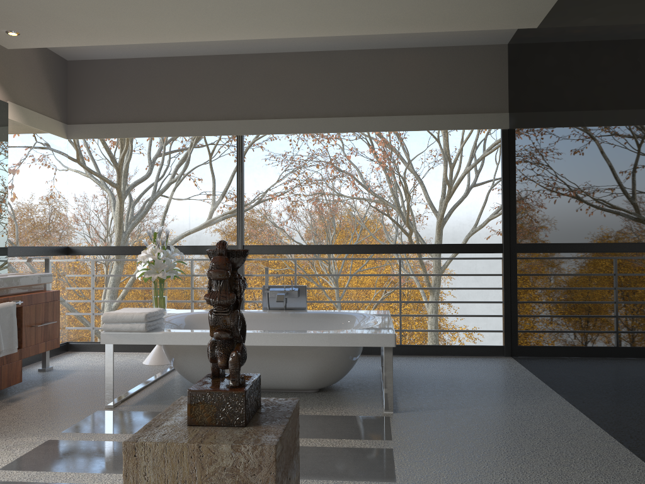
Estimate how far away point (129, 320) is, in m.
3.766
